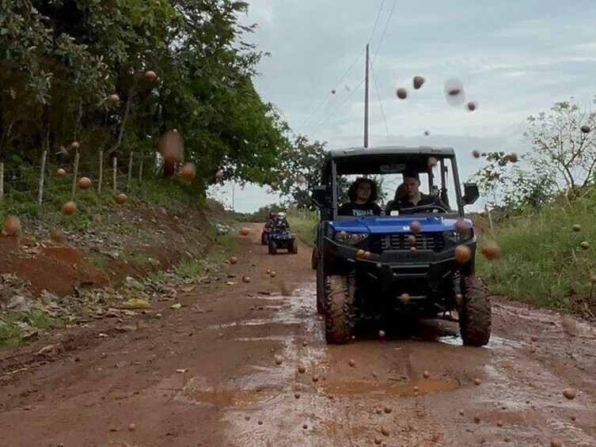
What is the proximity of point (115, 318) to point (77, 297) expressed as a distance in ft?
3.78

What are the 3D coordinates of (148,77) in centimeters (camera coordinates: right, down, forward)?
(-187, -183, 983)

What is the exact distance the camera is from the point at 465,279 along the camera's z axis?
26.4 ft

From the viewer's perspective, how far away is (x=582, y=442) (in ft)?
15.4

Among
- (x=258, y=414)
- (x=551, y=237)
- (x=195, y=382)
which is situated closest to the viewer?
(x=258, y=414)

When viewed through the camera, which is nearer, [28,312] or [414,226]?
[414,226]

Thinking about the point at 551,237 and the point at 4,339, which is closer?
the point at 4,339

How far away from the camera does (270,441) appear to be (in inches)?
187

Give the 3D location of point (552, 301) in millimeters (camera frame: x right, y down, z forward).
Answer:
(3873, 1195, 11951)

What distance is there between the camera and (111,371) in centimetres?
711

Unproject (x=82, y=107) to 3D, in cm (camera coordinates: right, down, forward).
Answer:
(-514, -276, 1878)

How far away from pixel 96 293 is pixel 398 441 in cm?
818

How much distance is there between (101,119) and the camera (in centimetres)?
2293

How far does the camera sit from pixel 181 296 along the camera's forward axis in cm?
1360

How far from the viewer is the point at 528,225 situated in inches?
608

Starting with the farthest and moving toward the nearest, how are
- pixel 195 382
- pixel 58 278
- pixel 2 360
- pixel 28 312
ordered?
pixel 58 278 → pixel 28 312 → pixel 2 360 → pixel 195 382

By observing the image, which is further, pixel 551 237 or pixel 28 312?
pixel 551 237

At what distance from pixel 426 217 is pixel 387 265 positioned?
0.77 meters

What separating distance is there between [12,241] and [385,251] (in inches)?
271

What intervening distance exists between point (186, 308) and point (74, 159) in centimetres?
955

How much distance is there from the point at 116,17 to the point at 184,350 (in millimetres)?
6670

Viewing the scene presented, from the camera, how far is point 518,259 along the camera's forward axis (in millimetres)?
14474

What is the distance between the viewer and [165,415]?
212 inches
